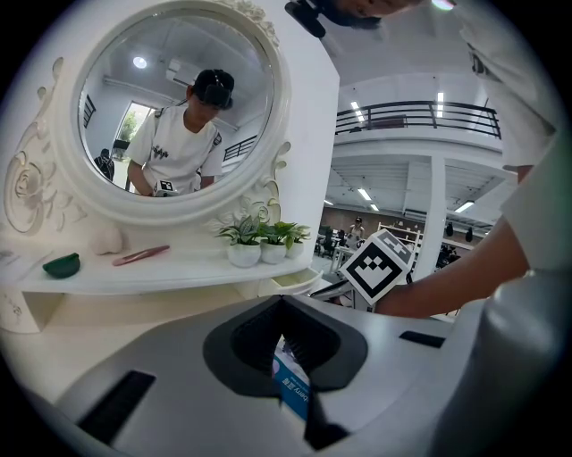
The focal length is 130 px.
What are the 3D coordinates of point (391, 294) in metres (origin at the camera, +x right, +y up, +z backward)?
(0.142, -0.087, -0.139)

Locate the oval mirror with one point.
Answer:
(170, 97)

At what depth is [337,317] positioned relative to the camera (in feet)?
0.225

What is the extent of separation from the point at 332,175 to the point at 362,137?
5.813ft

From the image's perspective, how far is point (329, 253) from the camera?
4.818 metres

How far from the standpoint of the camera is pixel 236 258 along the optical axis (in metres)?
0.216

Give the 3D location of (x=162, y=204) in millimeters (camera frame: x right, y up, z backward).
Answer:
(-207, 40, -184)

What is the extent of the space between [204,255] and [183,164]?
0.190 metres

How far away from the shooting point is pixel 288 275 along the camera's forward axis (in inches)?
12.65

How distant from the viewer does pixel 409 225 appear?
14.286 ft

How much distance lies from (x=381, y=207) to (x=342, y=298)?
5.930 metres

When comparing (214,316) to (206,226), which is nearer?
(214,316)

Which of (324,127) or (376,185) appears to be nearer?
(324,127)

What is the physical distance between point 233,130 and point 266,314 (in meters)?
0.380

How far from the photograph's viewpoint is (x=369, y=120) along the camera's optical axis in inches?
84.15

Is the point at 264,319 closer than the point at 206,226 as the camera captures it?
Yes

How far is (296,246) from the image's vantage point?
330mm

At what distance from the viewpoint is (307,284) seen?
0.263m
